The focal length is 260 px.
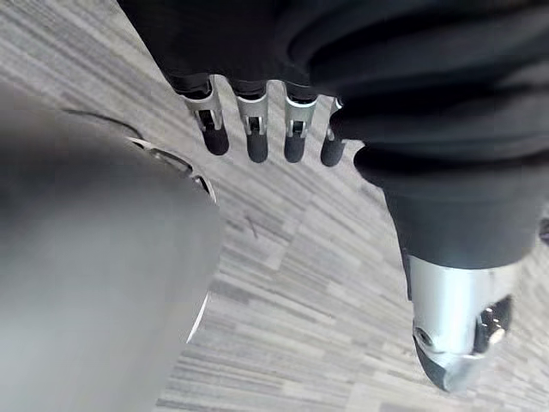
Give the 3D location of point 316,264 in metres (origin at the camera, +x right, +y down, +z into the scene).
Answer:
(0.110, 0.159, 0.810)

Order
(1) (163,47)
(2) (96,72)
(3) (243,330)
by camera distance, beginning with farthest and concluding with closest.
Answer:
(3) (243,330) > (2) (96,72) > (1) (163,47)

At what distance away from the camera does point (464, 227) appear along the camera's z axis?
7.0 cm

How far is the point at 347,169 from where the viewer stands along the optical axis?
853mm

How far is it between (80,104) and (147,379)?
53.9cm

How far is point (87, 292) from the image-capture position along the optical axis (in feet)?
0.301

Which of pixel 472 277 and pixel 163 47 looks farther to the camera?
pixel 472 277

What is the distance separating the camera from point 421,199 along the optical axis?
0.211 ft

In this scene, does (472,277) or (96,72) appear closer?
(472,277)

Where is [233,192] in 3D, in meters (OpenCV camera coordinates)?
(-0.121, -0.054, 0.654)

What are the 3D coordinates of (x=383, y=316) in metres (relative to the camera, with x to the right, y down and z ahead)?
(0.383, 0.386, 0.981)

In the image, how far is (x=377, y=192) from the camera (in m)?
0.929

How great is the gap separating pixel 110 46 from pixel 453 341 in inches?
26.64

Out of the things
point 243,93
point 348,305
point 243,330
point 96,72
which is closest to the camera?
point 243,93

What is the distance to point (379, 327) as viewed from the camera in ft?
3.200

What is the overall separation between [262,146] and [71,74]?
527 millimetres

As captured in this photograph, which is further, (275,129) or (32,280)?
(275,129)

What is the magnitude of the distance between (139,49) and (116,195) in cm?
57.4

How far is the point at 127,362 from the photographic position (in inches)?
4.72

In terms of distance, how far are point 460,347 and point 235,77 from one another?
153 millimetres

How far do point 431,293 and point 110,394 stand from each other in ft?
0.477

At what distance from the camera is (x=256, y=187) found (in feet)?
2.249

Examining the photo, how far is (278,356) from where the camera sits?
2.479ft
